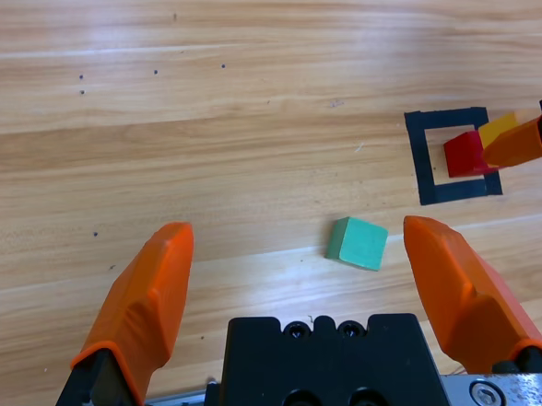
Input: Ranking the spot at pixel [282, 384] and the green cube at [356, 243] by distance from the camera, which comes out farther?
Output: the green cube at [356, 243]
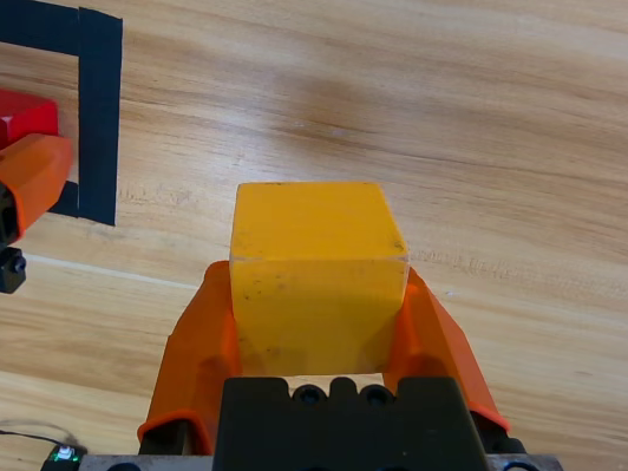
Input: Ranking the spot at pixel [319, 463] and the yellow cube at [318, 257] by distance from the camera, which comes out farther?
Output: the yellow cube at [318, 257]
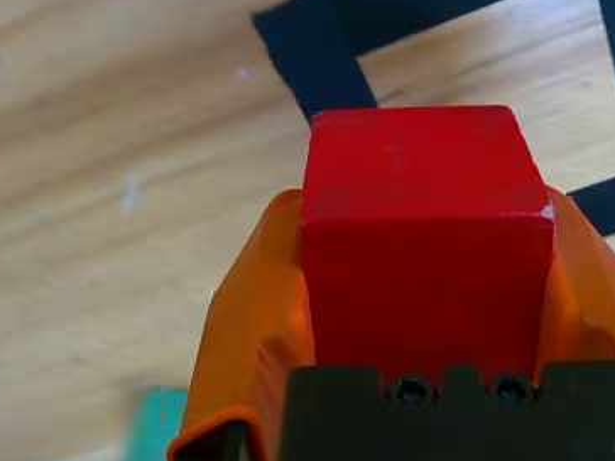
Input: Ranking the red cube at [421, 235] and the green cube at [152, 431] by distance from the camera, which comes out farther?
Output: the green cube
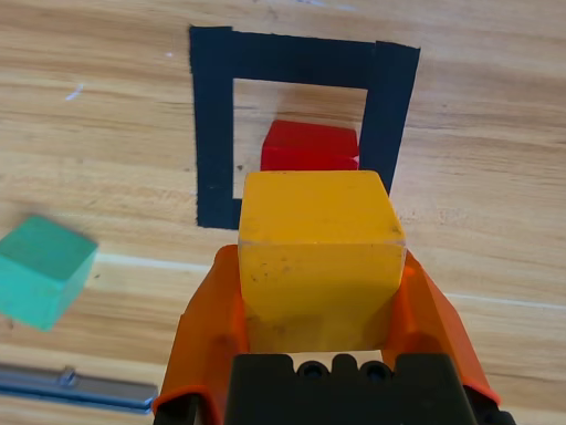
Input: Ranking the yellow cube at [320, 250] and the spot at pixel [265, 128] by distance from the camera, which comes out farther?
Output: the spot at pixel [265, 128]
